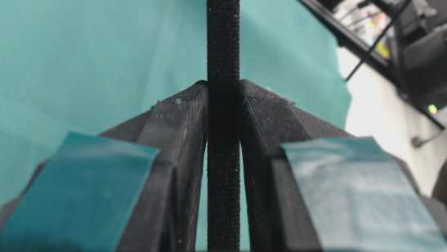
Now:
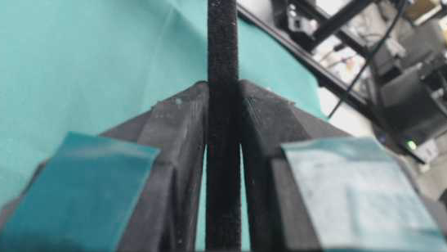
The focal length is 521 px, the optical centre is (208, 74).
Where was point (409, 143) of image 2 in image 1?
[430, 107]
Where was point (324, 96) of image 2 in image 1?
[344, 56]
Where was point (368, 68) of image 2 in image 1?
[392, 27]
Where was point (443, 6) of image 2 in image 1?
out of view
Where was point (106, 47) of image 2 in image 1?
[116, 4]
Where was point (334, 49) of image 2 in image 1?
[358, 6]
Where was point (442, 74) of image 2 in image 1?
out of view
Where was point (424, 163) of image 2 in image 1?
[444, 127]
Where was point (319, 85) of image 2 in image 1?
[340, 45]
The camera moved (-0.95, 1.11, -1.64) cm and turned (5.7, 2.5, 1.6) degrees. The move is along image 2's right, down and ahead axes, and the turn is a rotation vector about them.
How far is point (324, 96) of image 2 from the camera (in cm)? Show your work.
In image 1: (344, 56)
Lens distortion: small
With the camera's turn undone = (344, 56) rotated by (-5.7, -2.5, -1.6) degrees = (320, 104)
Shift in y = 104 - 96 = 8 px, too small to triangulate
Depth by eye ≈ 77.2 cm
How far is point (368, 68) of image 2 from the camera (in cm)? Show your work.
In image 1: (392, 27)
Lens distortion: small
With the camera's turn undone = (392, 27) rotated by (-5.7, -2.5, -1.6) degrees = (365, 75)
Shift in y = 75 - 68 = 7 px, too small to triangulate
Depth by eye ≈ 88.2 cm
